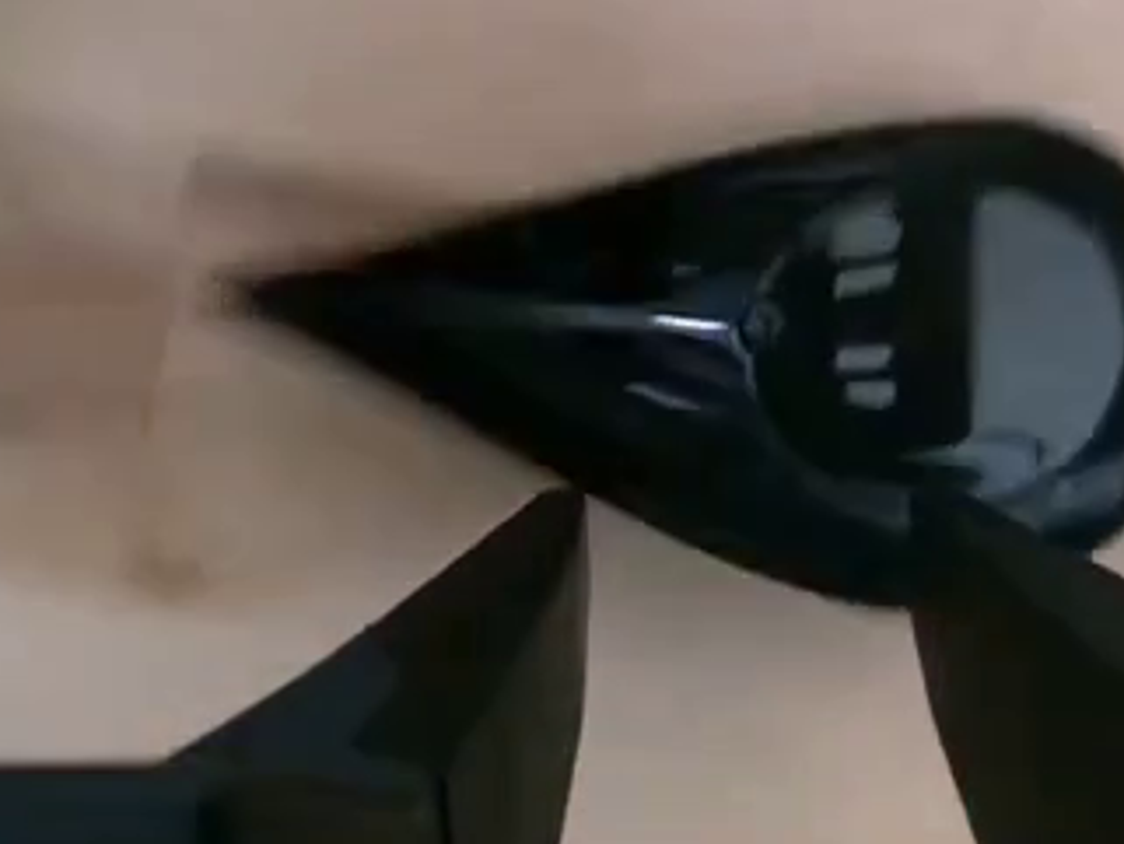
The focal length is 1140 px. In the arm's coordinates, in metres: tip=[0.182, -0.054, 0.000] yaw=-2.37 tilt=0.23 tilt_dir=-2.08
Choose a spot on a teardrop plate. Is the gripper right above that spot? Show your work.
Teardrop plate: pixel (817, 358)
Going straight down, the gripper lands at: (735, 516)
Offset right in the picture ≈ 0.008 m
Offset up in the picture ≈ 0.016 m
Picture right, in the arm's axes = (cos(yaw), sin(yaw)) = (cos(-2.37), sin(-2.37)) = (-0.717, -0.697)
Picture up, in the arm's axes = (-sin(yaw), cos(yaw)) = (0.697, -0.717)
Move = offset right × picture right + offset up × picture up = 0.008 × (-0.717, -0.697) + 0.016 × (0.697, -0.717) = (0.005, -0.017) m
New position = tip + move = (0.182, -0.054) + (0.005, -0.017) = (0.187, -0.071) m
Length of the move = √(0.005² + (-0.017)²) = 0.018 m
Lined up (within 0.02 m)? 0.018 < 0.02, so yes
